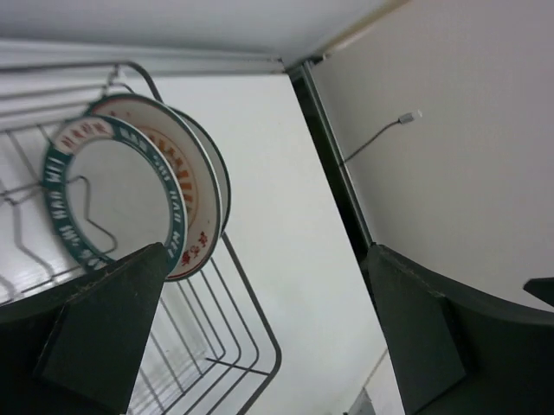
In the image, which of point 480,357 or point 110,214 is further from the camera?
point 110,214

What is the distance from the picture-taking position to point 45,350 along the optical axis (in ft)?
0.239

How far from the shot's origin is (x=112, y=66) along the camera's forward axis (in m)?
0.465

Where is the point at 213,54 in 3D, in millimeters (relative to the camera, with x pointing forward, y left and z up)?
(629, 125, 286)

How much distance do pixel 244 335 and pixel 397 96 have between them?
2.233ft

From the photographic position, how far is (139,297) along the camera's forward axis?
0.396ft

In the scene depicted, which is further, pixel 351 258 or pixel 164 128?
pixel 351 258

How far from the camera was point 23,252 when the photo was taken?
0.346 metres

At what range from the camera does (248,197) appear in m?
0.595

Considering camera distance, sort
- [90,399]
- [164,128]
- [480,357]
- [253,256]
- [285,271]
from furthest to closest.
[285,271] > [253,256] > [164,128] > [90,399] > [480,357]

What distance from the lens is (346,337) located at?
0.715 metres

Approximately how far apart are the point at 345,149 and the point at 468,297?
0.924 m

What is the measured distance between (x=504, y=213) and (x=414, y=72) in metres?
0.397

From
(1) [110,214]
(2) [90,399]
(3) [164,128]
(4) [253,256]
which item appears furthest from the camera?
(4) [253,256]

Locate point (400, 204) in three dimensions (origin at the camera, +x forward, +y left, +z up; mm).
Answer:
(927, -329, 10)

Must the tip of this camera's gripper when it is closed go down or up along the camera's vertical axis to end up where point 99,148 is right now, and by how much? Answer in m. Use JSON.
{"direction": "up", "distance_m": 0.077}

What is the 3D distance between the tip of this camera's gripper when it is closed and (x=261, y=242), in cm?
44.8

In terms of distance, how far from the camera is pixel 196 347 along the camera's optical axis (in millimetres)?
464

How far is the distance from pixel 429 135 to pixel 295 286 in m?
0.512

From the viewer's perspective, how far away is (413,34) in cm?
79.2

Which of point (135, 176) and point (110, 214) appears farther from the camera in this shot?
point (110, 214)

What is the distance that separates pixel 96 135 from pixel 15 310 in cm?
28.9

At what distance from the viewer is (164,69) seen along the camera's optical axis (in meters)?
0.528

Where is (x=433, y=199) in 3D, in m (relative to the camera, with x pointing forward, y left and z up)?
(0.872, -0.395, 0.022)

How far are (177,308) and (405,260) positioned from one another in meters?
0.402

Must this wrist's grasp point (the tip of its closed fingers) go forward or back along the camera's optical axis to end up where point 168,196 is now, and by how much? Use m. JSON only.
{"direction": "forward", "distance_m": 0.167}

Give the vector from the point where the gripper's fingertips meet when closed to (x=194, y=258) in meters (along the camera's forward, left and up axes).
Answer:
(0.194, 0.080, -0.033)
